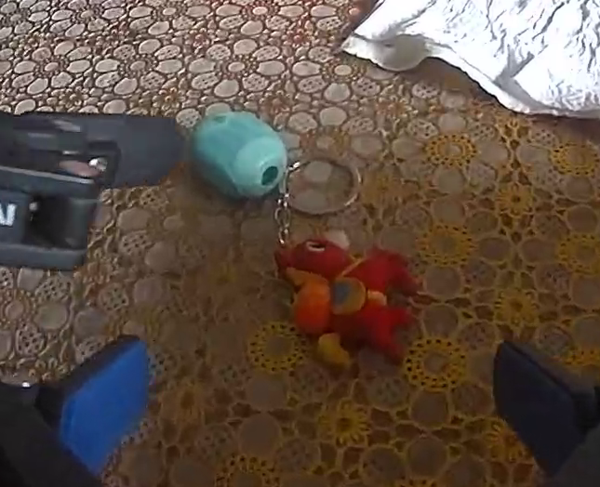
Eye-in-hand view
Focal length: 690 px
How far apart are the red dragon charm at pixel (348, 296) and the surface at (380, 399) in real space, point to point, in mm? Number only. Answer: 32
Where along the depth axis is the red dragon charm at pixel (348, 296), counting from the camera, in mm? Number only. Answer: 203
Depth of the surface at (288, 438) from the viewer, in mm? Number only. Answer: 194
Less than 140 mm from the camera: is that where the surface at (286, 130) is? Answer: no
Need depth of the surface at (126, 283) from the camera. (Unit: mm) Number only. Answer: 234
